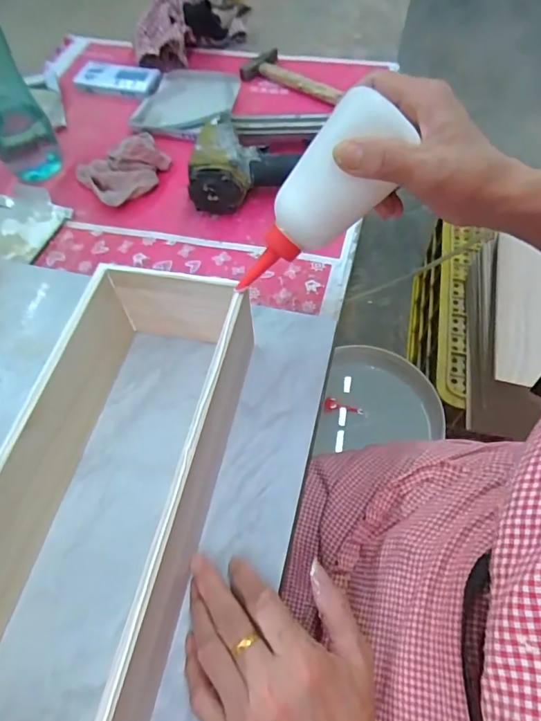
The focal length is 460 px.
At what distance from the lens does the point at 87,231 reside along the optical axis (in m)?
0.550

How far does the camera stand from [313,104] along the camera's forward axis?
0.663 m

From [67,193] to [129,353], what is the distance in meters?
0.282

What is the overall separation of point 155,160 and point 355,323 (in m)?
0.819

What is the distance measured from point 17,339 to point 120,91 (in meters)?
0.456

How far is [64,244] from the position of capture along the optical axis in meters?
0.537

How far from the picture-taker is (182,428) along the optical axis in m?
0.390

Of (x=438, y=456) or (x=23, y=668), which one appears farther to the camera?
(x=438, y=456)

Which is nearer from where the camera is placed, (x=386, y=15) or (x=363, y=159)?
(x=363, y=159)

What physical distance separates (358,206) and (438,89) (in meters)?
0.083

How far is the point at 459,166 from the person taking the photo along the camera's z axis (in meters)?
0.278

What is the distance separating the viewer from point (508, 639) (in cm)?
17.0

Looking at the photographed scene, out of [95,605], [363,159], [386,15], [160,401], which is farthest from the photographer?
[386,15]

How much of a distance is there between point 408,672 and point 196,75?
0.741 m

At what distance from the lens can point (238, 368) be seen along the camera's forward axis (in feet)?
1.240

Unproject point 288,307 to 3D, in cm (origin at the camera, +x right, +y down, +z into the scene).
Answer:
(1.8, -5.4, 46.6)

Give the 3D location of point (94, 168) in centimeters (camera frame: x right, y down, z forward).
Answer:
(-22.1, -24.1, 57.4)

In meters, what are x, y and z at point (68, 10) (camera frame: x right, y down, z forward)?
(-0.480, -0.832, 1.087)

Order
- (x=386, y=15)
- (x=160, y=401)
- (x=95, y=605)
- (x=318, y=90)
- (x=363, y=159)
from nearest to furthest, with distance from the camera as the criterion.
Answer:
(x=363, y=159) < (x=95, y=605) < (x=160, y=401) < (x=318, y=90) < (x=386, y=15)

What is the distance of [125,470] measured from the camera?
37.6 centimetres

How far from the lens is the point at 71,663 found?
306 mm

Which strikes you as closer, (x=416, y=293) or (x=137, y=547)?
(x=137, y=547)

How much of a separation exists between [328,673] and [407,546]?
11.4 cm
